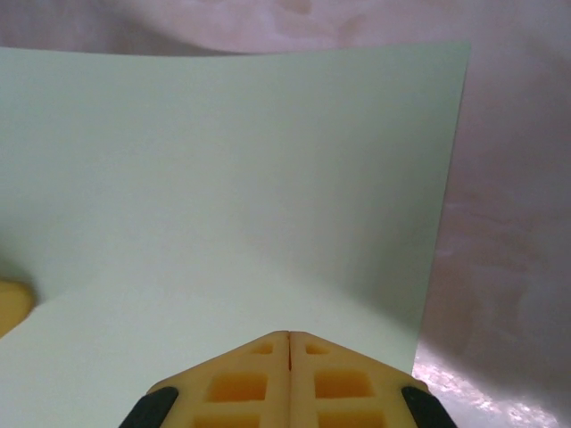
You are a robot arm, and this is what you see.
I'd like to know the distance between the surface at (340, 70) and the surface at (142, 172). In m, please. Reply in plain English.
In the real scene, the surface at (340, 70) and the surface at (142, 172) are separated by 0.096 m, point to point.
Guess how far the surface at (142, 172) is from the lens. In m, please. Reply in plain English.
The camera's distance to the surface at (142, 172) comes out to 0.153 m.
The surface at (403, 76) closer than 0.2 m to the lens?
yep
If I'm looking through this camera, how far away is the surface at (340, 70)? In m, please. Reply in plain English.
In this image, the depth of the surface at (340, 70) is roughly 0.102 m.
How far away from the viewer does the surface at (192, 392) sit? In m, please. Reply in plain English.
In camera coordinates, the surface at (192, 392) has a depth of 0.062 m.
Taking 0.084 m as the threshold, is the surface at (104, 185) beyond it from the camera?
yep
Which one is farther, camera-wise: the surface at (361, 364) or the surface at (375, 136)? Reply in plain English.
Comparing how far the surface at (361, 364) and the surface at (375, 136) are from the camera, the farther is the surface at (375, 136).
